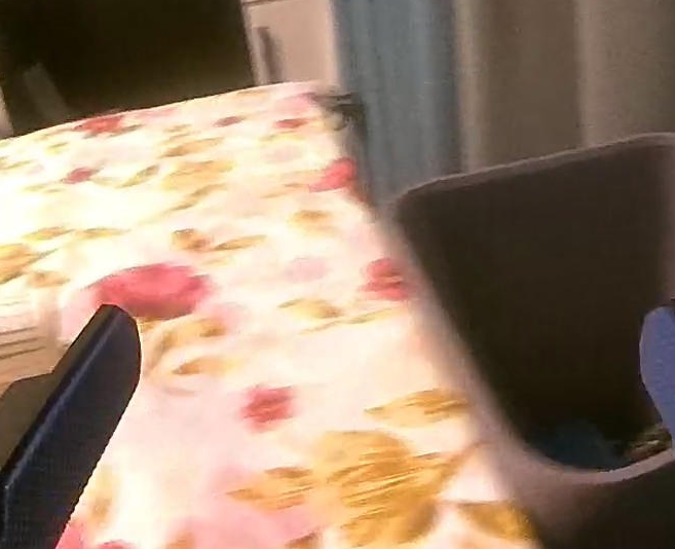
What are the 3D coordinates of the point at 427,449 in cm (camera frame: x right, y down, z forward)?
(3.9, 8.0, 27.8)

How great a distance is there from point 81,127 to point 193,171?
0.241 meters

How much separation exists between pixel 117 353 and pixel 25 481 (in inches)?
1.31

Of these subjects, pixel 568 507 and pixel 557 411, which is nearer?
pixel 568 507

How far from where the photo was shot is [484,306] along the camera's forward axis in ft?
1.413

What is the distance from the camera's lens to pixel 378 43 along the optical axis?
40.07 inches

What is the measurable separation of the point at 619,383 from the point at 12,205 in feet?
1.868

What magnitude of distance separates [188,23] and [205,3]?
0.077 meters

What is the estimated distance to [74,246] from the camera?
47.2cm

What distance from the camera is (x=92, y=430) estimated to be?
94 mm

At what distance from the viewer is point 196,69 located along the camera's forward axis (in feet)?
5.277

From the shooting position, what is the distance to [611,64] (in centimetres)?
41.9

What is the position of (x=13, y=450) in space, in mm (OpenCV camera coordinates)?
(-43, 25, 76)

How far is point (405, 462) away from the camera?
274 mm

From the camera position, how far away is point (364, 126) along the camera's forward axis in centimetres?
133.5

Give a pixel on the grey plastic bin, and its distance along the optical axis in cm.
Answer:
[598,252], 43.0 cm

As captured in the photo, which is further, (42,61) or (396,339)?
(42,61)

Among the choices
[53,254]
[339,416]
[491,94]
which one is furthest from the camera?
[491,94]
